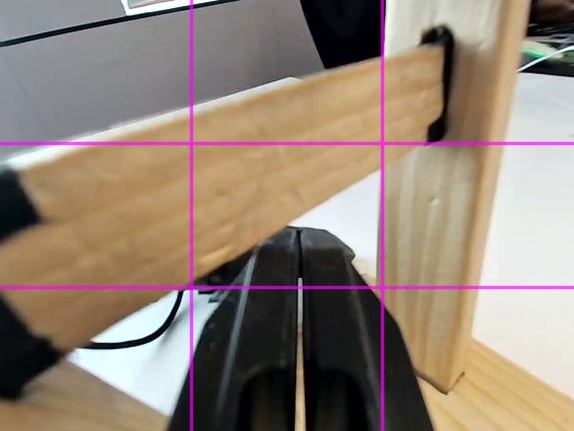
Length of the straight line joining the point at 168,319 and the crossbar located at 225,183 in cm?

The vector from the point at 168,319 to the crossbar located at 225,183 has a length of 17.6 cm.

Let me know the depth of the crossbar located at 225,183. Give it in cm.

The distance between the lens and the crossbar located at 225,183 is 6.2 cm.

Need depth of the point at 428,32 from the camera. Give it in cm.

The distance between the lens and the point at 428,32 is 8.7 cm.

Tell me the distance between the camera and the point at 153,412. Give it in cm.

Judging by eye, the point at 153,412 is 8.3 cm from the camera.

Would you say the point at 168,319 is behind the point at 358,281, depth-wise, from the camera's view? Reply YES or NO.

YES

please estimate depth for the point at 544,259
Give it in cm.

From where the picture was taken, the point at 544,259 is about 19.4 cm away.

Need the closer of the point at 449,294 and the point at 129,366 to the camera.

Looking at the point at 449,294 and the point at 129,366, what sits nearer the lens is the point at 449,294.

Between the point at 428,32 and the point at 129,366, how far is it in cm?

Taking depth into account, the point at 129,366 and the point at 428,32 are 21.6 cm apart.

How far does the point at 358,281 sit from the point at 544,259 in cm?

The Euclidean distance from the point at 544,259 to the point at 358,281 measures 19.4 cm.

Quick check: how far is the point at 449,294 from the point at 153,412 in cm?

The vector from the point at 449,294 to the point at 153,412 has a length of 10.8 cm.

